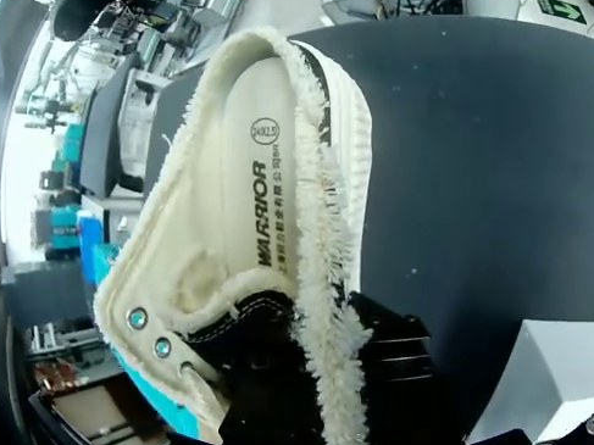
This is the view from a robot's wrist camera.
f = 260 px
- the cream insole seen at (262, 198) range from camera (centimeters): 12.2
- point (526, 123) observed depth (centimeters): 17.1
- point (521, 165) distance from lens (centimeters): 18.0
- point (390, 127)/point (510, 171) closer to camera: point (510, 171)
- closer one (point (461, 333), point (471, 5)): point (461, 333)
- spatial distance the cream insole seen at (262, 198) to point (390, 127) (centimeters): 20.2
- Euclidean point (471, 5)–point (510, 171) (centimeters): 88.6
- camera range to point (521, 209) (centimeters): 18.3
